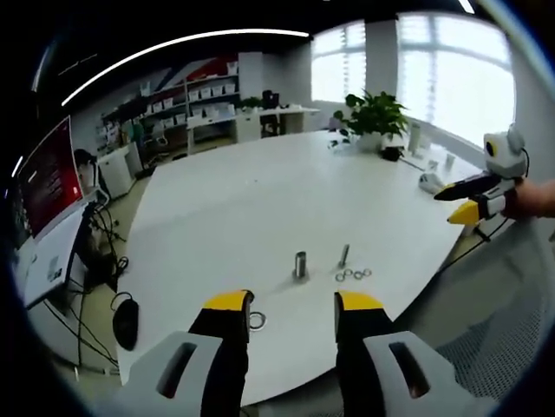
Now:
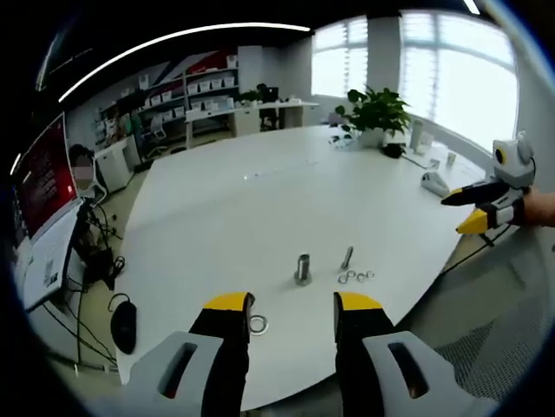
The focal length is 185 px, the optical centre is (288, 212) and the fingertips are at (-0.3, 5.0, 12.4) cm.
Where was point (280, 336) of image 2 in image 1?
[279, 333]
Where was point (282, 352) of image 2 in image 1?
[280, 347]
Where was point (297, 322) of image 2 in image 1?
[295, 319]
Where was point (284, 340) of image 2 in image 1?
[282, 336]
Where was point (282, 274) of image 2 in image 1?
[281, 273]
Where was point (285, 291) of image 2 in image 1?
[284, 289]
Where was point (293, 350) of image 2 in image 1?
[291, 346]
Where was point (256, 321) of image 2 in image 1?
[255, 317]
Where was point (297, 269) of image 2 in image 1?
[295, 267]
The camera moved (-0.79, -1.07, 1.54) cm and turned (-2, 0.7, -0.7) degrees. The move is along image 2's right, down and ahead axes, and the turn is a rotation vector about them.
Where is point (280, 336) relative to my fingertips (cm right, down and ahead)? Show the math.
In image 1: (279, 333)
Lens distortion: too large to triangulate
Depth by eye ≈ 23.9 cm
Right of the camera ≈ -1.2 cm
Down from the camera ≈ 19.1 cm
From the fingertips = (right, down, depth) - fingertips = (-1.2, 19.1, 23.9) - (-0.3, 5.0, 12.4) = (-0.9, 14.1, 11.5) cm
Between the fingers? no
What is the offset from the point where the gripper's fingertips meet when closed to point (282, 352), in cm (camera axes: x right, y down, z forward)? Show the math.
In image 1: (280, 347)
Lens distortion: too large to triangulate
Depth by eye ≈ 21.9 cm
Right of the camera ≈ -0.9 cm
Down from the camera ≈ 20.9 cm
From the fingertips = (right, down, depth) - fingertips = (-0.9, 20.9, 21.9) - (-0.3, 5.0, 12.4) = (-0.6, 15.9, 9.5) cm
Between the fingers? no
